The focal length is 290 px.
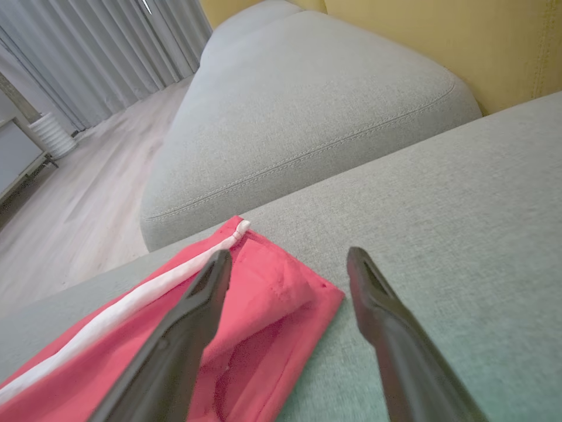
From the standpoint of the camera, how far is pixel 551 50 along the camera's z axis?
324 mm

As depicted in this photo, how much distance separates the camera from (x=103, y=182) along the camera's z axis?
5.726 ft

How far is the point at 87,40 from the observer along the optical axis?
2910 millimetres

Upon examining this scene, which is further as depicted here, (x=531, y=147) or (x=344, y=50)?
(x=344, y=50)

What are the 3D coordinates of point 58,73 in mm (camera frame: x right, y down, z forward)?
(-2266, -1402, 3003)

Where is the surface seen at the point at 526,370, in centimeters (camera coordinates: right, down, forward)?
(10.1, 6.5, 10.9)

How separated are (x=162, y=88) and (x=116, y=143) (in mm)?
1210

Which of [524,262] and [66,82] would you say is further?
[66,82]

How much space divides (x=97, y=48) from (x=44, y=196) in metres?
1.776

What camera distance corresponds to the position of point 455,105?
0.395 m

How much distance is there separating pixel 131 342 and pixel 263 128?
0.355 meters

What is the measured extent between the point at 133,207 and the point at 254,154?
1.099 m

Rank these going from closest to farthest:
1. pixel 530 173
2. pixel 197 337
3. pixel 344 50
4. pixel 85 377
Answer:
pixel 197 337 → pixel 85 377 → pixel 530 173 → pixel 344 50

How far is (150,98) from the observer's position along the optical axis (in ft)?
10.135

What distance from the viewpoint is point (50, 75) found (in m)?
3.001

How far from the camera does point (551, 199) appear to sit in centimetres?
16.7

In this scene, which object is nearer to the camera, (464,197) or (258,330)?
(258,330)

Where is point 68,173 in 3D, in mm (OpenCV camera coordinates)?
(-1637, -286, 2242)

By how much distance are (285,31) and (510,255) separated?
93.8cm

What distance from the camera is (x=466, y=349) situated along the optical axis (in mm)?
122

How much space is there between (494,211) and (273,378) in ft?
0.536

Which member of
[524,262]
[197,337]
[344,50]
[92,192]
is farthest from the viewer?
[92,192]

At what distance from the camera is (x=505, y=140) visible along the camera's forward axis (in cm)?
22.8
